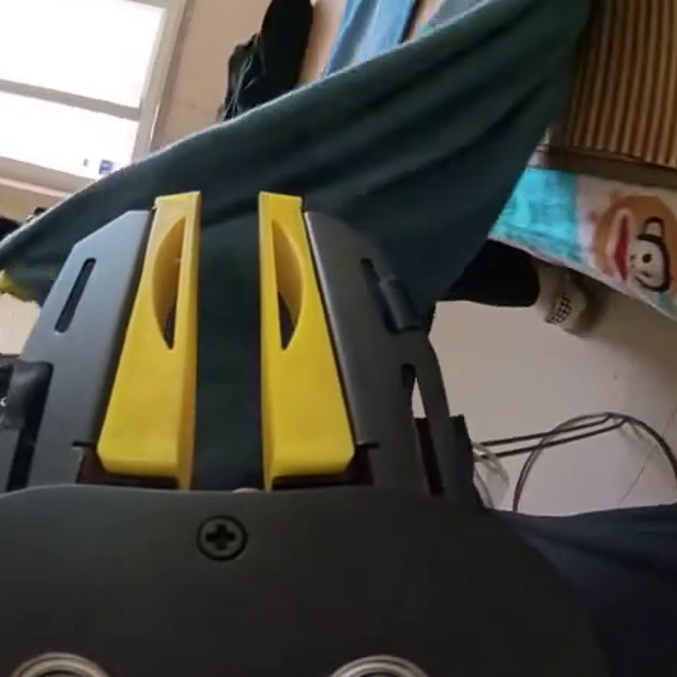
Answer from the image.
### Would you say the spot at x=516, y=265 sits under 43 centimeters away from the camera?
Nope.

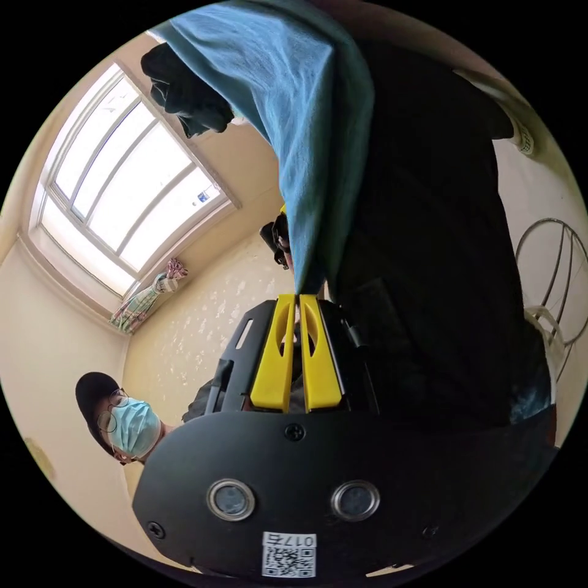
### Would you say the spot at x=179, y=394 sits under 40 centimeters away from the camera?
Nope.

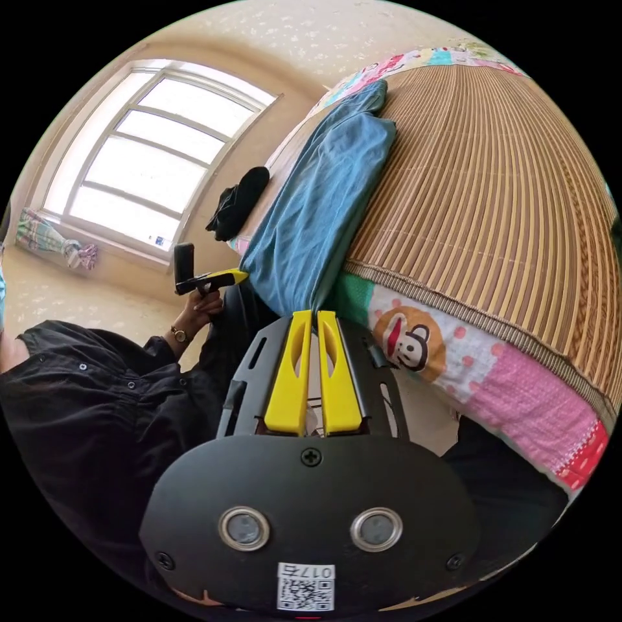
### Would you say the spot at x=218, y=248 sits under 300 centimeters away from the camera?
Yep.

